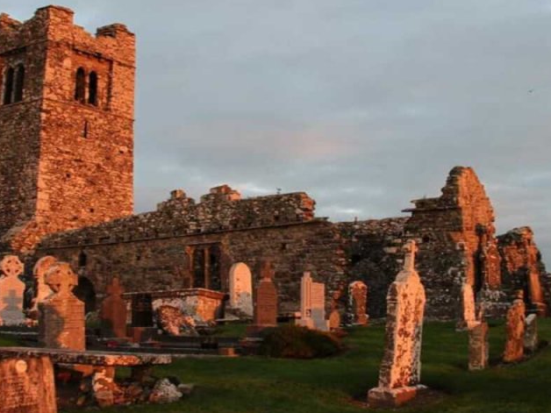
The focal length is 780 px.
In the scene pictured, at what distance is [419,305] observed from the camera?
36.4ft

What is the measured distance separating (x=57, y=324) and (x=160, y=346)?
3886mm

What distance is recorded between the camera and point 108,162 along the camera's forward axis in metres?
37.9

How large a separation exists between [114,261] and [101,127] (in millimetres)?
10197

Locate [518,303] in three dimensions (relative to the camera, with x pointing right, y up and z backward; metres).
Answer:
(4.15, -1.67, -13.12)

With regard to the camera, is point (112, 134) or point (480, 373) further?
point (112, 134)

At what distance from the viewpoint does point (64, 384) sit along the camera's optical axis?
459 inches

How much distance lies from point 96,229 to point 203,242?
581 centimetres

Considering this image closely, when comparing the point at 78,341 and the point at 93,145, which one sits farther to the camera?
the point at 93,145

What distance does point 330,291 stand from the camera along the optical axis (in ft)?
78.6

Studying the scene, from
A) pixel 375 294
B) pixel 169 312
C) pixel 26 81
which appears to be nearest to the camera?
pixel 169 312

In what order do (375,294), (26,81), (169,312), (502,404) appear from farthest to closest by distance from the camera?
1. (26,81)
2. (375,294)
3. (169,312)
4. (502,404)

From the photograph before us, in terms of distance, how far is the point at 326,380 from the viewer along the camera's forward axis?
11243 mm

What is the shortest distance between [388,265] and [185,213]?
26.7ft

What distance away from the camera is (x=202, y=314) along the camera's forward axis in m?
22.1

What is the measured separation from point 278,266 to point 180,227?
4.58 meters

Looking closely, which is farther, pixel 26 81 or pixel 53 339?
pixel 26 81

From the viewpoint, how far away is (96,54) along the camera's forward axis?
38.1 meters

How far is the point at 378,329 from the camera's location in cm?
1863

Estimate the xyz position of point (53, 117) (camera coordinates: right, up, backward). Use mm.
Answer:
(-9987, 3994, -35451)

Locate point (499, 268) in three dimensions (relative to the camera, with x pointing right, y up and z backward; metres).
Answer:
(7.27, -2.02, -24.91)

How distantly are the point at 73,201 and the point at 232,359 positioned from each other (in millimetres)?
23650

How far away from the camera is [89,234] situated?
30988 mm
